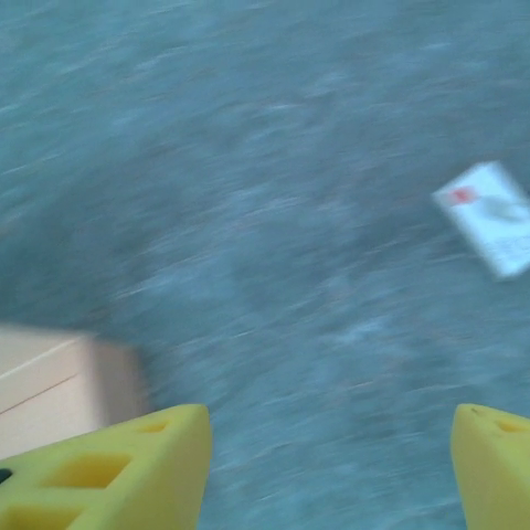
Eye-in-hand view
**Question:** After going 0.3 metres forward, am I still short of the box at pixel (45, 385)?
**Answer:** No

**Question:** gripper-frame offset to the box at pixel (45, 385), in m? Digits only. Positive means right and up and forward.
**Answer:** -0.172, -0.108, 0.131

